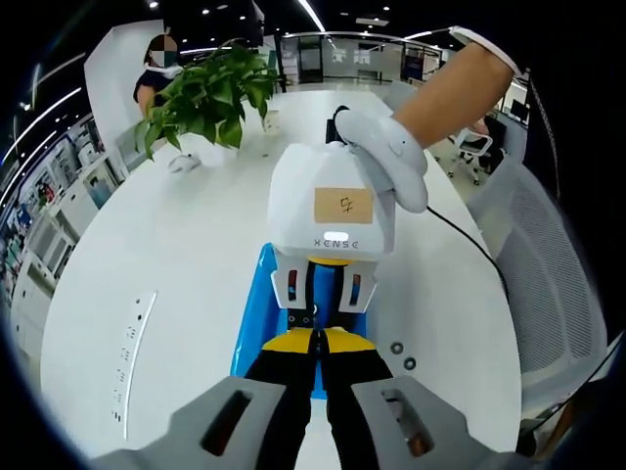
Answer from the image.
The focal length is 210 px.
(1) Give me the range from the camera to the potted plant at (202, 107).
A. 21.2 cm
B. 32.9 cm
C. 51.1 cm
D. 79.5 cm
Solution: B.
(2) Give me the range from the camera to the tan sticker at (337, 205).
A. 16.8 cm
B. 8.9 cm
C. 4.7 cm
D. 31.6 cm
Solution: B.
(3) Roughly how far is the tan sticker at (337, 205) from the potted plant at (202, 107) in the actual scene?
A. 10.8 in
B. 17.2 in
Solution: B.
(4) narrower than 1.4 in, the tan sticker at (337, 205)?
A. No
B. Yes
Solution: B.
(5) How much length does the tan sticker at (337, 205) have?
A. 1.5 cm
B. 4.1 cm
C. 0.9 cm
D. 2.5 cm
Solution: D.
